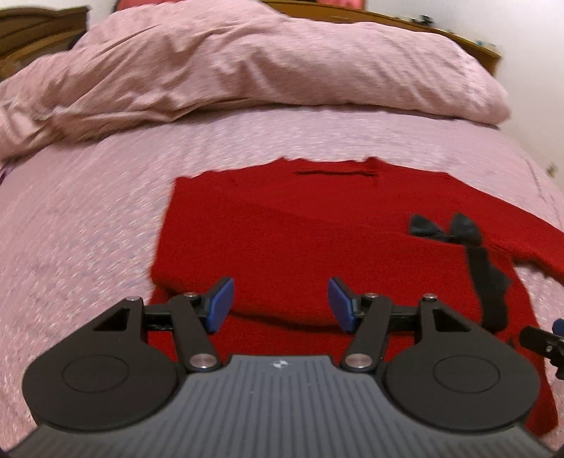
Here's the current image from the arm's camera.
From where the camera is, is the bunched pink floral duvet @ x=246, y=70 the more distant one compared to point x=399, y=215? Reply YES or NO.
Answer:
YES
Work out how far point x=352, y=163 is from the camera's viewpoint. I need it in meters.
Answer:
approximately 0.399 meters
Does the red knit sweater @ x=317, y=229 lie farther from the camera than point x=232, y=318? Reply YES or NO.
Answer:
YES
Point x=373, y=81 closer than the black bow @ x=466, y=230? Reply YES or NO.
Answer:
NO
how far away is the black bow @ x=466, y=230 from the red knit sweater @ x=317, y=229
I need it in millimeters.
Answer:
approximately 205 millimeters
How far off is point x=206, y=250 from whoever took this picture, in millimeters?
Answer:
approximately 248 millimeters
